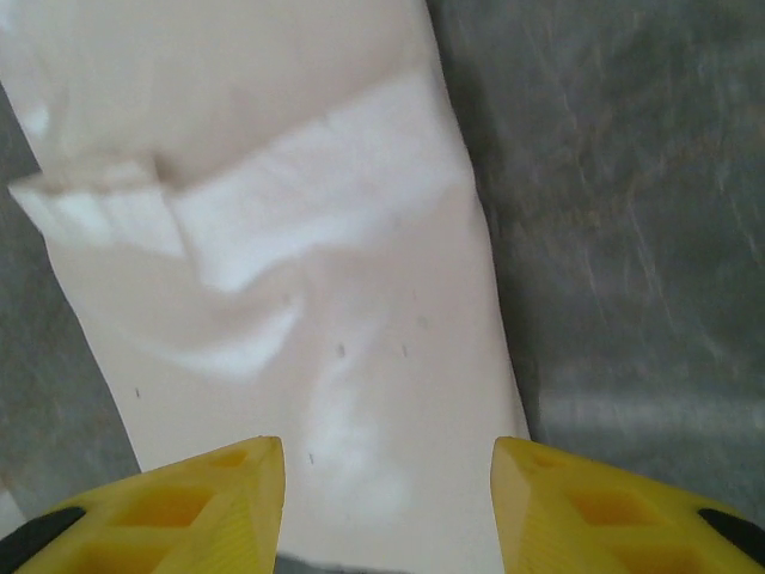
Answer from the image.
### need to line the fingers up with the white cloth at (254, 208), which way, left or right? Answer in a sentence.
The white cloth at (254, 208) is positioned to the gripper's left.

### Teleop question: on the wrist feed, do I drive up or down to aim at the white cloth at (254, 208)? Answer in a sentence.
In the gripper's camera frame, the direction toward the white cloth at (254, 208) is up.

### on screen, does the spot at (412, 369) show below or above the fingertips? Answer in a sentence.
In the picture, the spot at (412, 369) is above the fingertips.

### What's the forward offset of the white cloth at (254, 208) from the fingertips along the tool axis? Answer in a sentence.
The axial distance from the jaws to the white cloth at (254, 208) is 0.077m.

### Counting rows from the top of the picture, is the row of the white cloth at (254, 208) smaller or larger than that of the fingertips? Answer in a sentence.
The row number is smaller for the white cloth at (254, 208).

